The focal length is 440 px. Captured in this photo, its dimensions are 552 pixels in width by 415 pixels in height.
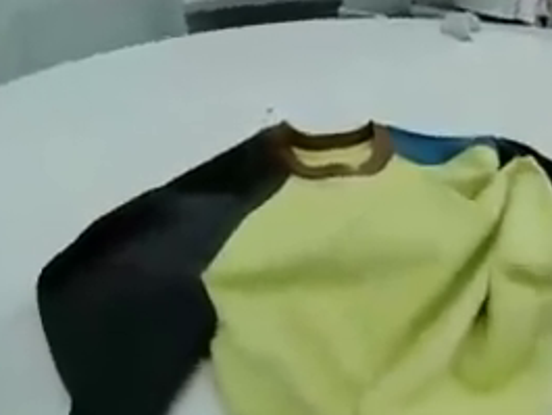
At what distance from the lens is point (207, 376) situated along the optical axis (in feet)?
0.777

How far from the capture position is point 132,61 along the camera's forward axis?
849 mm

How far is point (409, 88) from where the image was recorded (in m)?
0.641

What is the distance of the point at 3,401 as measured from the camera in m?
0.220

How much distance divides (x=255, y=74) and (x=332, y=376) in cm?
57.4

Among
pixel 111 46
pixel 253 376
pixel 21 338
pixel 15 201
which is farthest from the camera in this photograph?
pixel 111 46

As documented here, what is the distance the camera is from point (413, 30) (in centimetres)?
108.1

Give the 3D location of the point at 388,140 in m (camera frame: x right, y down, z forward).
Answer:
(0.115, -0.071, 0.448)

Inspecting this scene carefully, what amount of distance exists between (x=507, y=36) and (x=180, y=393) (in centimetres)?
136.3

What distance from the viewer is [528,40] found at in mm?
1154

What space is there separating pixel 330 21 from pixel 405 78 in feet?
1.773

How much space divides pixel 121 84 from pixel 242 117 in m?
0.297

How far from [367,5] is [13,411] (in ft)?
6.964

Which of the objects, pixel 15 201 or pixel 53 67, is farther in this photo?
pixel 53 67

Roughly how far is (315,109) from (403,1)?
1.868 meters

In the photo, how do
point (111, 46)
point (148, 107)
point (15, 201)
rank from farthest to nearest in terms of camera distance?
point (111, 46) → point (148, 107) → point (15, 201)

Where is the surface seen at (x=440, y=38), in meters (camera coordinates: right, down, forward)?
(0.395, -0.438, 1.005)

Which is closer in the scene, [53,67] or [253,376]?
[253,376]

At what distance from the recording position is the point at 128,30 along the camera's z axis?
3.418 feet

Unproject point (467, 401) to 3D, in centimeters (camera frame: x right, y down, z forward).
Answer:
(9.6, 9.8, 19.4)

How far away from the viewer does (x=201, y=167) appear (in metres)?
0.377

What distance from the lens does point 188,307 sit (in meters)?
0.265

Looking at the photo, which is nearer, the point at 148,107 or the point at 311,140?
the point at 311,140
